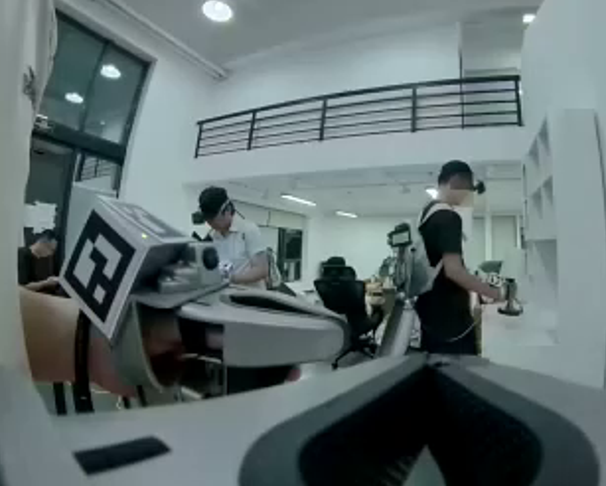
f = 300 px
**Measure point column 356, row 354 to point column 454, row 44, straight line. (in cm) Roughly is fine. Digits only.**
451

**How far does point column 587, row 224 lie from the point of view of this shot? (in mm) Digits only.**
904

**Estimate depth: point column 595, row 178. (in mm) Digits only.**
875

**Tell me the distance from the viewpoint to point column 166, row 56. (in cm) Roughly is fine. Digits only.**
507

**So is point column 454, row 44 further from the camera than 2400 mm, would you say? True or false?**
True

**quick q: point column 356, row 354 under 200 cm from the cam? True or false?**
False

